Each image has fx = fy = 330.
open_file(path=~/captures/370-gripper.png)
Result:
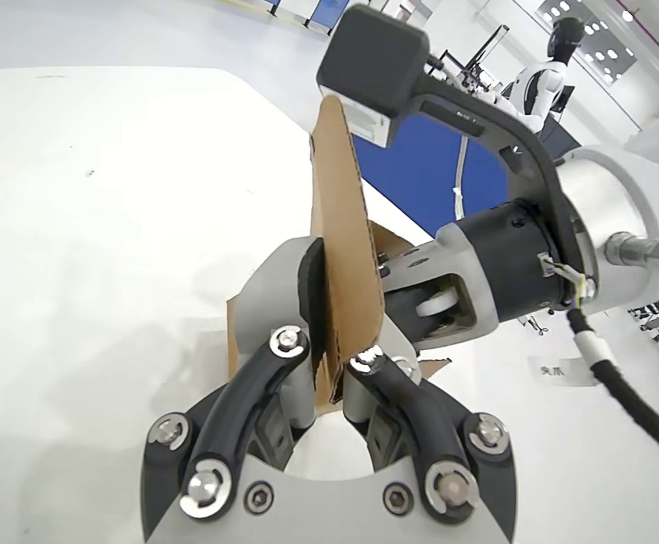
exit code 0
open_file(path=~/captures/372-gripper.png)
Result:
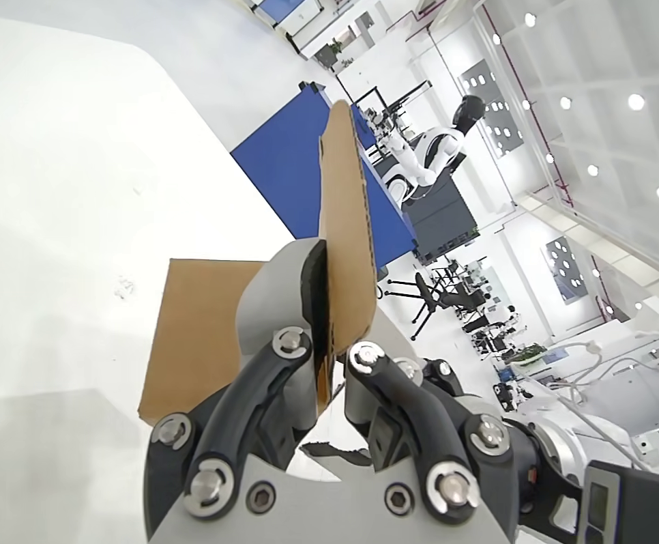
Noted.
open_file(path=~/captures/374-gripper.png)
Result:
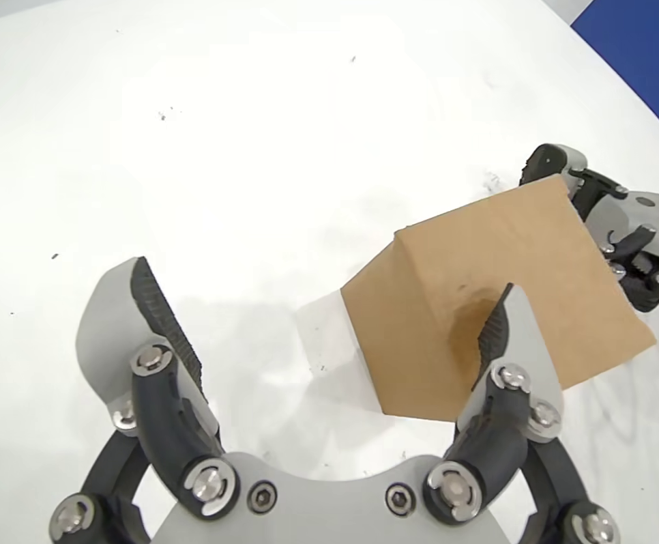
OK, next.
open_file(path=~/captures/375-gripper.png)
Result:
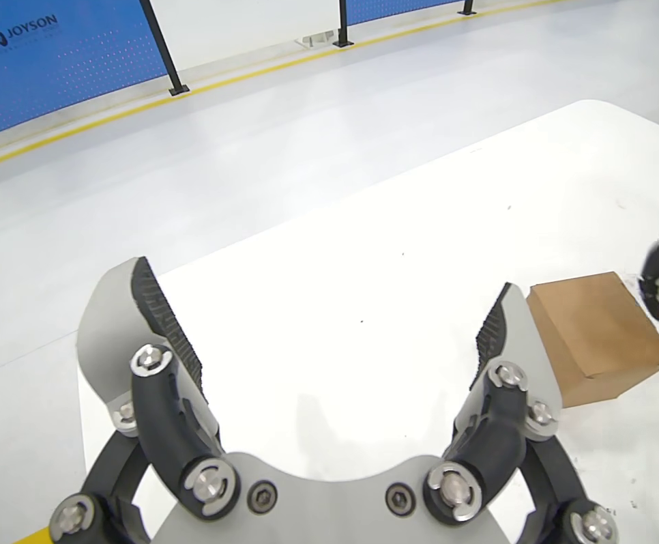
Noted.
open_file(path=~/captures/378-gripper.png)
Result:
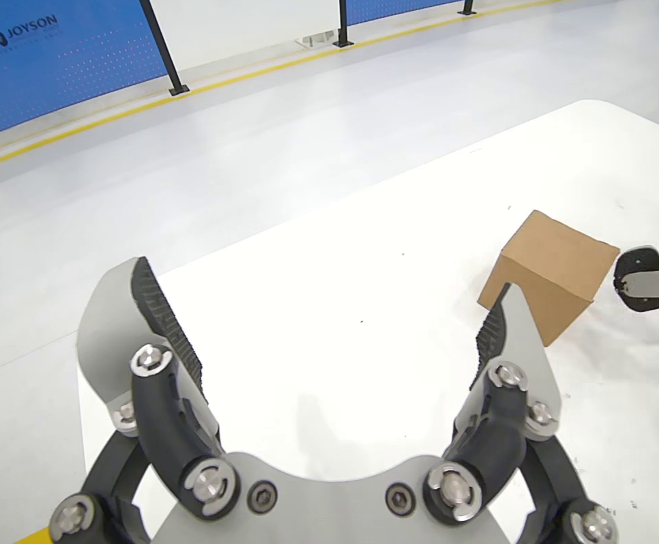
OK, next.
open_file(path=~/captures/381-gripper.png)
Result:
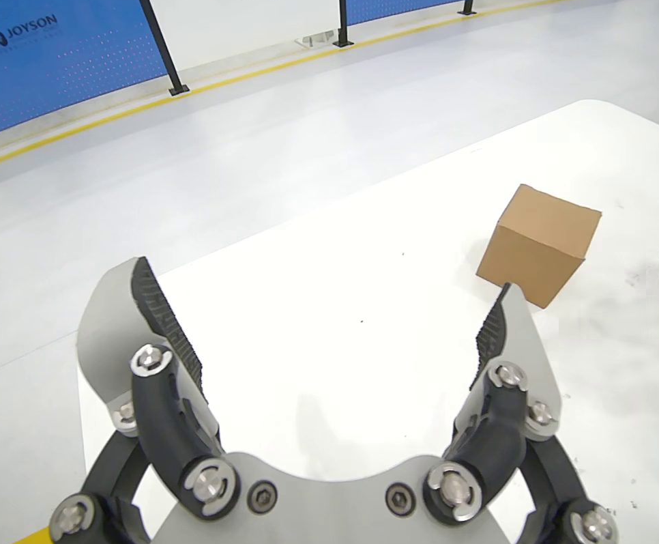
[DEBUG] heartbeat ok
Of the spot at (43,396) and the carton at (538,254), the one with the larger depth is the spot at (43,396).
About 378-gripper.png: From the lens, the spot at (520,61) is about 229 cm away.
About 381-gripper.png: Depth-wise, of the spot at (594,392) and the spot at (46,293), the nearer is the spot at (594,392).
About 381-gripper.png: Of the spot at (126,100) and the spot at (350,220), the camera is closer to the spot at (350,220).
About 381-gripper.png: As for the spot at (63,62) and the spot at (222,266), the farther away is the spot at (63,62).
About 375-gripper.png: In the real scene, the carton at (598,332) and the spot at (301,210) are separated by 128 cm, point to point.
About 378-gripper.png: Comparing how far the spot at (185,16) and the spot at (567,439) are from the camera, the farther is the spot at (185,16).
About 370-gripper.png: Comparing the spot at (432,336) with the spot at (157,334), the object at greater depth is the spot at (157,334).
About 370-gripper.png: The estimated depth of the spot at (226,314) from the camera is 26 cm.
